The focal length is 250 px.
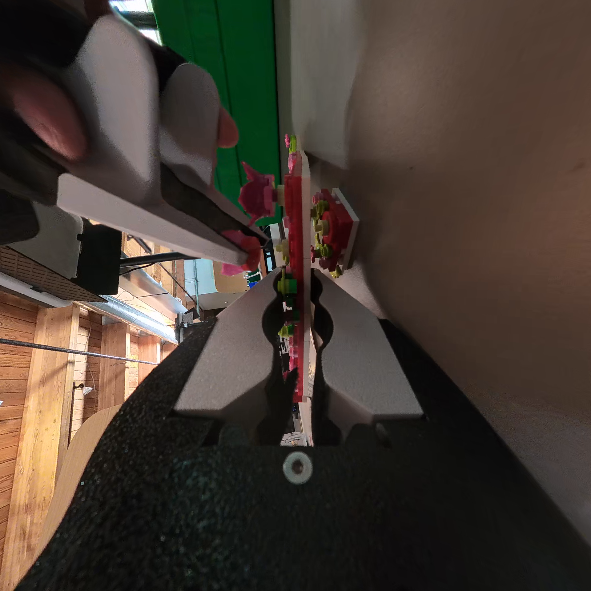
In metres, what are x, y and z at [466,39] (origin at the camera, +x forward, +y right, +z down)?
(0.054, 0.037, -0.056)

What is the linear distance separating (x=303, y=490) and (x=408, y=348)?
0.178 feet

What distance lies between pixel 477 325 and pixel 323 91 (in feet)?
0.484

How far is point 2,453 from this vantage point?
2385mm

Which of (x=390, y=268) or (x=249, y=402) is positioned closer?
(x=249, y=402)

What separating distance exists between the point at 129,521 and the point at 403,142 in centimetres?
11.4

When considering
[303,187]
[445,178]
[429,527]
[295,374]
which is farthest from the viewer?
[295,374]

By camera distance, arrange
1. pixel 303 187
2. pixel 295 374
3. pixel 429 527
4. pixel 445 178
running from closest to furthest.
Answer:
1. pixel 429 527
2. pixel 445 178
3. pixel 303 187
4. pixel 295 374

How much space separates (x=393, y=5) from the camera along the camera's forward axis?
0.245 feet

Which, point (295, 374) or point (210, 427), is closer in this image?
point (210, 427)

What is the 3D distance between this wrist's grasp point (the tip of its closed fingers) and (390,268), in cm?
6.7

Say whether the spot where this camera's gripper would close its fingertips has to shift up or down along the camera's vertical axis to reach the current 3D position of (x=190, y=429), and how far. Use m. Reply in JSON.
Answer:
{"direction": "down", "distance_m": 0.047}

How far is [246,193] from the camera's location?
0.095 metres

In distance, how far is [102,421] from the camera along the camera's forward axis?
40.3cm

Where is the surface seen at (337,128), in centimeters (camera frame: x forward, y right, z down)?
(12.8, 2.2, -8.6)

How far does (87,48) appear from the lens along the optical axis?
74mm

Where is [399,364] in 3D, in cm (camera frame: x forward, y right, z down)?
(7.7, 3.2, 2.1)

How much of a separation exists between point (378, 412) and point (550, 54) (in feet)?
0.250

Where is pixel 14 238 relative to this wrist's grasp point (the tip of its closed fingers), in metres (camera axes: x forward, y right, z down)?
(0.000, -0.173, -0.020)

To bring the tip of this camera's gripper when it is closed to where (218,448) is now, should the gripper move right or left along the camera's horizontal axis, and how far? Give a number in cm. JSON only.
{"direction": "left", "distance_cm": 1.6}

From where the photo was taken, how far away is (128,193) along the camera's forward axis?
87 mm

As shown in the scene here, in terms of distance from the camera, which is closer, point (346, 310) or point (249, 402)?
point (249, 402)

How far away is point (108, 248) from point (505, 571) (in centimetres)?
64.4

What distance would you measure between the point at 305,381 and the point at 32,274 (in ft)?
1.403

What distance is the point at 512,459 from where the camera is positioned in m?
0.057

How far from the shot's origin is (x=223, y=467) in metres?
0.049

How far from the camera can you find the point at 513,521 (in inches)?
1.81
